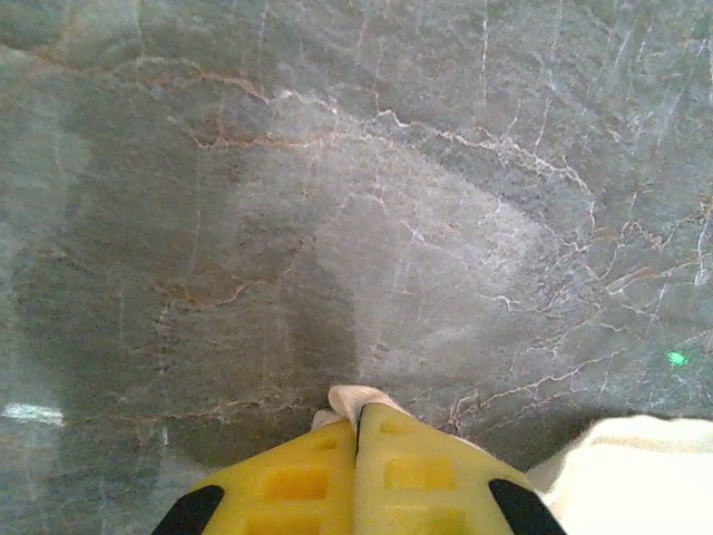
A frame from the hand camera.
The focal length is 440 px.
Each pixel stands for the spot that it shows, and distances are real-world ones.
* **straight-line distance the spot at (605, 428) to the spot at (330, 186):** 4.5 inches
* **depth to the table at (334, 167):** 3.1 inches
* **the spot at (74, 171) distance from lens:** 2.5 inches
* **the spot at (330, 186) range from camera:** 3.1 inches
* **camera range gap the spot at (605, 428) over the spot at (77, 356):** 2.2 inches
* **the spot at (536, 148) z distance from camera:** 3.6 inches
